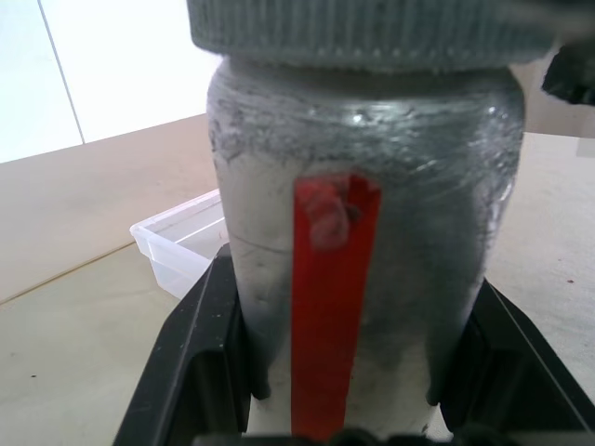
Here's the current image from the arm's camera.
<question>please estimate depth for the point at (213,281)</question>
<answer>~72 mm.</answer>
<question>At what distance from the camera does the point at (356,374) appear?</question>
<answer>~62 mm.</answer>
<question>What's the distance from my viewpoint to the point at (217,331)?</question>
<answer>~61 mm.</answer>
